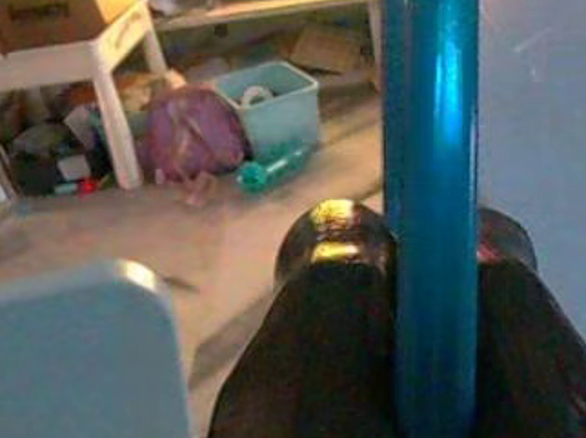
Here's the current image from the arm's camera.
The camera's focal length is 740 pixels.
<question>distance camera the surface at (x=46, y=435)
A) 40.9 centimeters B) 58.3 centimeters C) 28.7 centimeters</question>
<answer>A) 40.9 centimeters</answer>
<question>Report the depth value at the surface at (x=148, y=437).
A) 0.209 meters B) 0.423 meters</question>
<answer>B) 0.423 meters</answer>
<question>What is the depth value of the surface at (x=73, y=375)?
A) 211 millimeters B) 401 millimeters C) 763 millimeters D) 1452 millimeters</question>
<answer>B) 401 millimeters</answer>
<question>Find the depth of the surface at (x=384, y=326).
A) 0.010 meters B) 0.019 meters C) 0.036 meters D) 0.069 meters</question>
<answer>D) 0.069 meters</answer>
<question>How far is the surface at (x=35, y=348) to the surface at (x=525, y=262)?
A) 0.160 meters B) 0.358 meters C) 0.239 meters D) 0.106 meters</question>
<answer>B) 0.358 meters</answer>
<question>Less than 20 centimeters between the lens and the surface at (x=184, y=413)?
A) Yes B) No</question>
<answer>B) No</answer>
